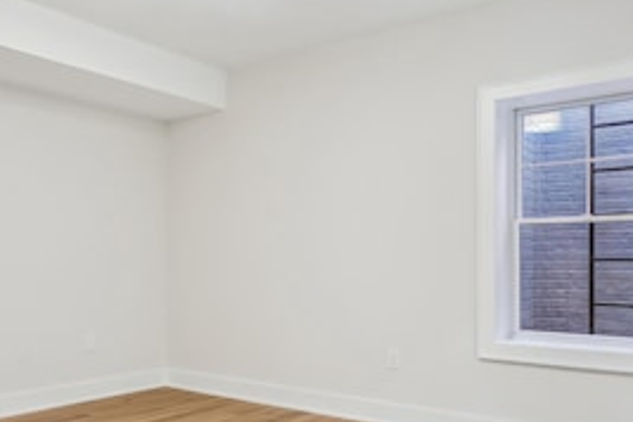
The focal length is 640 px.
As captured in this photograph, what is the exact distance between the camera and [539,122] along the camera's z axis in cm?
417

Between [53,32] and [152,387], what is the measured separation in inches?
115

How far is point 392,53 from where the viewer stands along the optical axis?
437 centimetres

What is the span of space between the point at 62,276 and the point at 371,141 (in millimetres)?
2412

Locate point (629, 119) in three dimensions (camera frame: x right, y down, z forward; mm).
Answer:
(1685, -484, 3977)

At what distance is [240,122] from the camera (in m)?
5.03

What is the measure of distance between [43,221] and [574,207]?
3471 mm

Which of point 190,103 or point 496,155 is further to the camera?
point 190,103

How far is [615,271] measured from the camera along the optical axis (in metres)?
3.92

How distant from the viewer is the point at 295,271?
15.4ft

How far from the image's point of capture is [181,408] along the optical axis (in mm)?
4410

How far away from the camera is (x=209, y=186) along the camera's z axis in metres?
5.17

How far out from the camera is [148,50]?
4.39 m

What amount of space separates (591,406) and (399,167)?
1.75 metres

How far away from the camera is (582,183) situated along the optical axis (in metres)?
4.05

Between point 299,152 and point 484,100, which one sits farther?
point 299,152

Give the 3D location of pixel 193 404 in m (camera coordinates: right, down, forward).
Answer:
(-0.94, 1.45, 4.58)

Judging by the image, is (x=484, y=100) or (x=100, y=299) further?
(x=100, y=299)

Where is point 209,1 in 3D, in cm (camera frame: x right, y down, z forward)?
(-65, -120, 374)

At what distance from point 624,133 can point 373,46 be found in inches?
61.7

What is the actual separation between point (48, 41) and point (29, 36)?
0.42ft
